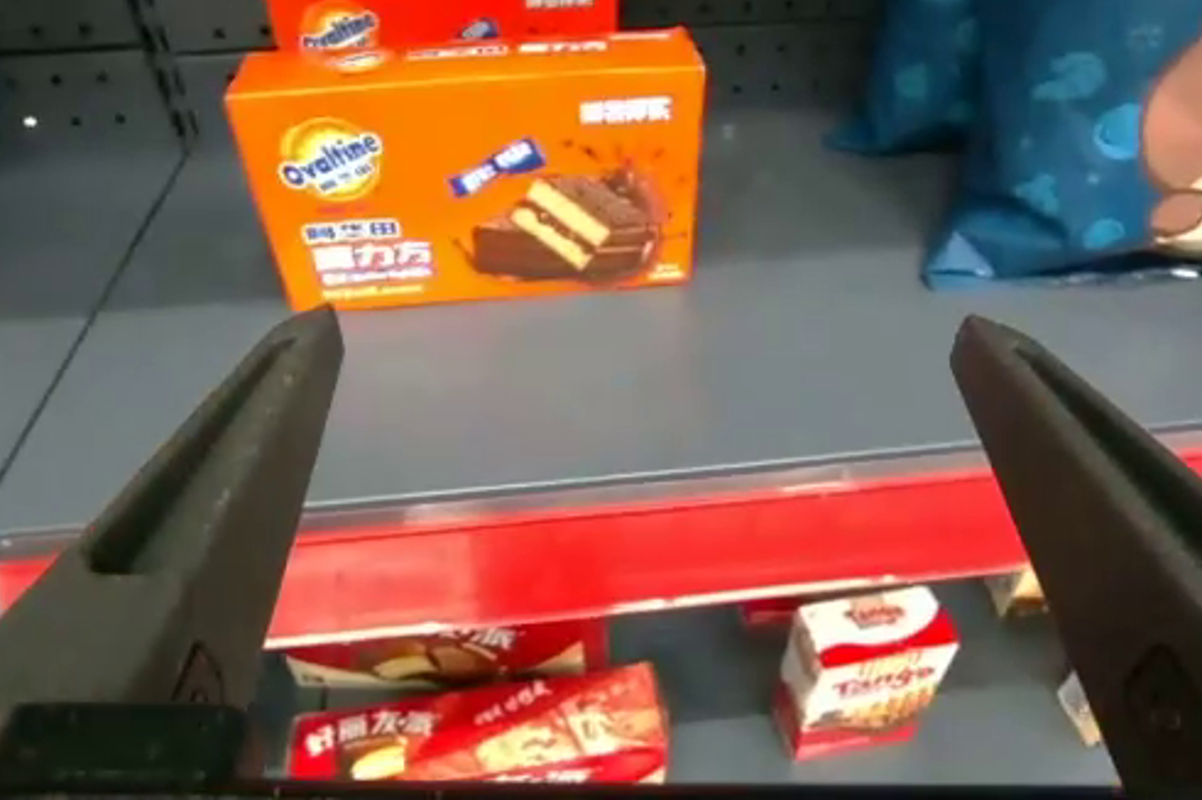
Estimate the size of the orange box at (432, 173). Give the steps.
Physical size ≈ 18.4 cm
Endpoints: (250, 184), (699, 158)
Size in the image = √((699 - 250)² + (184 - 158)²) = 450 px
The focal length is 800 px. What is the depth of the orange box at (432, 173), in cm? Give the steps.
Depth = focal length · physical size / size in the image = 800 · 18.4 / 450 = 32.7 cm
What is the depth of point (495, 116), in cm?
31.4
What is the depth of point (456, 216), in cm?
33.8
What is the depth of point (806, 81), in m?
0.53
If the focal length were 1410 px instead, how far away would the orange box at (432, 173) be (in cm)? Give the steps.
Depth = focal length · physical size / size in the image = 1410 · 18.4 / 450 = 57.7 cm
